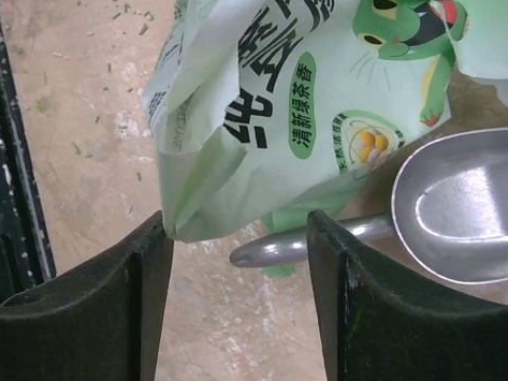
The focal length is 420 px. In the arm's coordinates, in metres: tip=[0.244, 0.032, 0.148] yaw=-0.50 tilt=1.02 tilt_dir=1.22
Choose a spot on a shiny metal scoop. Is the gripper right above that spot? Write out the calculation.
Shiny metal scoop: pixel (485, 200)
Going straight down, the gripper lands at: (243, 217)
Error right in the picture ≈ 0.120 m
Error up in the picture ≈ 0.011 m
Picture right, in the arm's axes = (cos(yaw), sin(yaw)) = (cos(-0.50), sin(-0.50)) = (0.878, -0.479)
Picture up, in the arm's axes = (-sin(yaw), cos(yaw)) = (0.479, 0.878)
Move = error right · picture right + error up · picture up = 0.120 · (0.878, -0.479) + 0.011 · (0.479, 0.878) = (0.111, -0.048) m
Goal = tip + move = (0.244, 0.032) + (0.111, -0.048) = (0.355, -0.016) m
Length of the move = √(0.111² + (-0.048)²) = 0.121 m
Lined up (within 0.02 m)? 0.121 ≥ 0.02, so no
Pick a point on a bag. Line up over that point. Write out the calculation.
Bag: pixel (325, 25)
Going straight down, the gripper lands at: (243, 217)
Error right in the picture ≈ 0.031 m
Error up in the picture ≈ 0.082 m
Picture right, in the arm's axes = (cos(yaw), sin(yaw)) = (cos(-0.50), sin(-0.50)) = (0.878, -0.479)
Picture up, in the arm's axes = (-sin(yaw), cos(yaw)) = (0.479, 0.878)
Move = error right · picture right + error up · picture up = 0.031 · (0.878, -0.479) + 0.082 · (0.479, 0.878) = (0.066, 0.057) m
Goal = tip + move = (0.244, 0.032) + (0.066, 0.057) = (0.310, 0.089) m
Length of the move = √(0.066² + 0.057²) = 0.087 m
Already lined up (within 0.02 m)? 0.087 ≥ 0.02, so no
